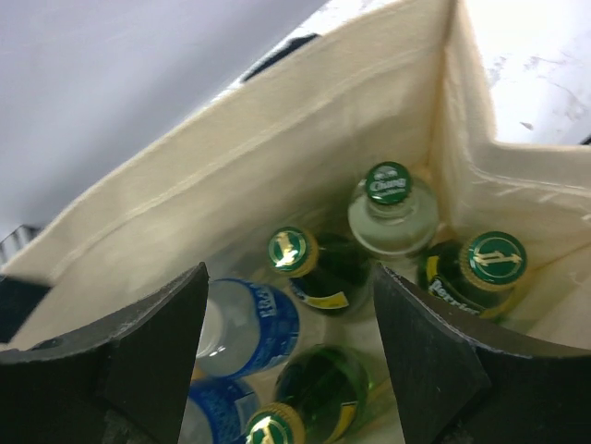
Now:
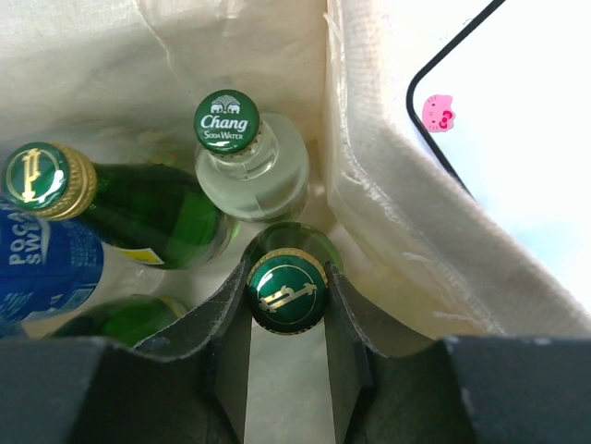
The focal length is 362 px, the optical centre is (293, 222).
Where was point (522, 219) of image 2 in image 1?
out of view
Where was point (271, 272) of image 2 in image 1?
moved
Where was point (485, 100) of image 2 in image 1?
out of view
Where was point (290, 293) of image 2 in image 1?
moved
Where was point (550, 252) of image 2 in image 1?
out of view
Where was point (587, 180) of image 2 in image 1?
out of view
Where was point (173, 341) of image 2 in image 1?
on the gripper
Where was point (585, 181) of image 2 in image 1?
out of view
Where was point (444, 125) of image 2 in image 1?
out of view
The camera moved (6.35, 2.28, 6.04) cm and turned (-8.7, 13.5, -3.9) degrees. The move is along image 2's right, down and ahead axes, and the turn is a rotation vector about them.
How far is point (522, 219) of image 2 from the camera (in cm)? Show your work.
In image 1: out of view, so can't triangulate
Depth: about 25.6 cm
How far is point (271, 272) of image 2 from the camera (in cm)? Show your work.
In image 1: it moved, so can't triangulate
Depth: about 11.7 cm
